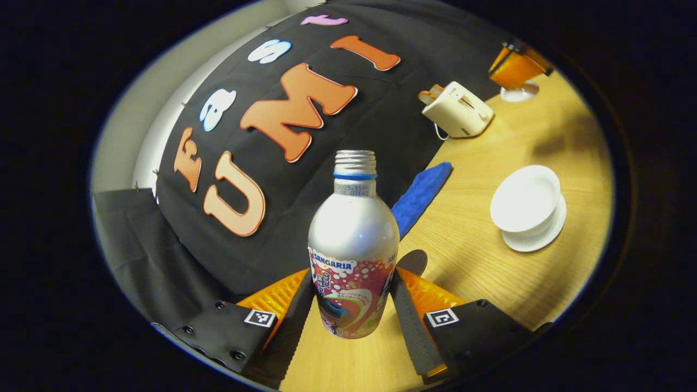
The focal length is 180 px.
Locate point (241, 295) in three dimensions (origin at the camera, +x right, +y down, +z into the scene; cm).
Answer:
(-50.6, 51.6, 58.8)

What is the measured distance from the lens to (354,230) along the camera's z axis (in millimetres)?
94

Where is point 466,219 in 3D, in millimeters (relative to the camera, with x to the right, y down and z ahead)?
(192, 38, 235)

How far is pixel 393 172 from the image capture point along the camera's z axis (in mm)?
570

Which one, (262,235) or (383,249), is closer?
(383,249)

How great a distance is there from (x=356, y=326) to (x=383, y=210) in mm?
112

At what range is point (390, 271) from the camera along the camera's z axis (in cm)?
10.9

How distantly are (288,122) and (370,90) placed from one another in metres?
0.297

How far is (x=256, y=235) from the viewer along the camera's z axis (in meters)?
0.563

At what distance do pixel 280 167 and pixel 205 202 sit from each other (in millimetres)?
391

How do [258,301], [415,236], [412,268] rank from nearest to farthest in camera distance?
[258,301], [412,268], [415,236]

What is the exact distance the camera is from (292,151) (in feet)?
1.696

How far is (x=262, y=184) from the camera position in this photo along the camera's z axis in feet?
1.758

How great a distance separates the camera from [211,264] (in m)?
0.569

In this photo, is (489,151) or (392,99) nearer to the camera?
(489,151)

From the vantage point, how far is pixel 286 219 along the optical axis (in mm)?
564

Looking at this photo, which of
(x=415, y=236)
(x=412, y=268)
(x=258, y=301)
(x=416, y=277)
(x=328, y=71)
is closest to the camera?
(x=258, y=301)

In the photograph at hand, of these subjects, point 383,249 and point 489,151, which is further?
point 489,151

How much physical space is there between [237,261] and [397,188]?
71.5 centimetres

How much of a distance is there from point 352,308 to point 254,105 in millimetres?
703

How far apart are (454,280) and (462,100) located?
0.457 m

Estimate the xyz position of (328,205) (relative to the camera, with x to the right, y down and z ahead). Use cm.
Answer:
(-1.2, 0.4, 10.6)

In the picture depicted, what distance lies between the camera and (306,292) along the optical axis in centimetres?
10.6
